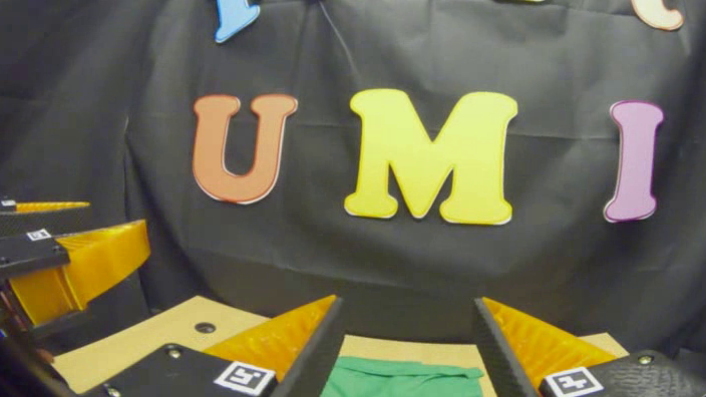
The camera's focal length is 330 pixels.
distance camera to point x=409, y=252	26 in
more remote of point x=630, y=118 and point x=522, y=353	Point x=630, y=118
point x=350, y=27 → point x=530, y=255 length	29 in
